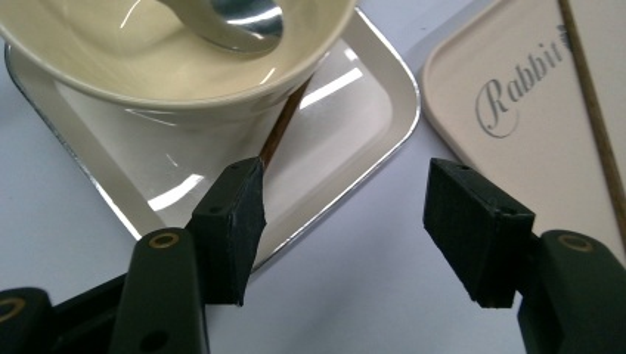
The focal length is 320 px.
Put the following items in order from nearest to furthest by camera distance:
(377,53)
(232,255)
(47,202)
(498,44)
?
(232,255)
(47,202)
(377,53)
(498,44)

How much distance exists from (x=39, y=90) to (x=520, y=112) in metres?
0.252

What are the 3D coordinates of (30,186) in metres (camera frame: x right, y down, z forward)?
(-0.127, 0.004, 0.143)

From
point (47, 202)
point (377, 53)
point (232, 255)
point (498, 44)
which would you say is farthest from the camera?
point (498, 44)

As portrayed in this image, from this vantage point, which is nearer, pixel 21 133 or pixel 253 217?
pixel 253 217

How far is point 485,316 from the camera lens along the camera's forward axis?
17.0cm

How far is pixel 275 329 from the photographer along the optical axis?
149mm

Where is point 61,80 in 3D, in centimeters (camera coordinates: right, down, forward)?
(-6.9, -2.7, 8.7)

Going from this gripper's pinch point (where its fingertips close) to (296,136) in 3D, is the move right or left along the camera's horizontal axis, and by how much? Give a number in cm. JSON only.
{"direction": "left", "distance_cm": 1.9}

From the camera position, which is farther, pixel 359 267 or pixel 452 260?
pixel 359 267

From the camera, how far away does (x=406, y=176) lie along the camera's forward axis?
175 mm

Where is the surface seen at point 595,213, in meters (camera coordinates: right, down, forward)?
(0.169, 0.022, 0.190)

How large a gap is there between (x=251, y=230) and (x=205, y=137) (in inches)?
3.32

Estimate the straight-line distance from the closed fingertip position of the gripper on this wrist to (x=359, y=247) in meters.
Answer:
0.064

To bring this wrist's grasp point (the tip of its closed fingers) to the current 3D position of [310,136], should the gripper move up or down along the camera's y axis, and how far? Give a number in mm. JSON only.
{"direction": "up", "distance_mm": 23}

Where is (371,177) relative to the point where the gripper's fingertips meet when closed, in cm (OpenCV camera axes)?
(2.1, -0.2, 6.0)

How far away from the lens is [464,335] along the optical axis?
166 millimetres

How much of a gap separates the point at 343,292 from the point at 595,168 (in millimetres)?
176

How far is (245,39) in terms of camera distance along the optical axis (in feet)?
0.514

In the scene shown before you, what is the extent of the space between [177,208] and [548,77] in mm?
234

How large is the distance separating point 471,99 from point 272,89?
0.141 metres

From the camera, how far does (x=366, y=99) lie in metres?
0.178

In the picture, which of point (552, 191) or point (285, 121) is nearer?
point (285, 121)

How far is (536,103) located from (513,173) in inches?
1.99

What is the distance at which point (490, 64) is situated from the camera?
0.196 metres

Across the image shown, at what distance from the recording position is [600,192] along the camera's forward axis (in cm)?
19.4

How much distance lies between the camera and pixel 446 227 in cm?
9.2
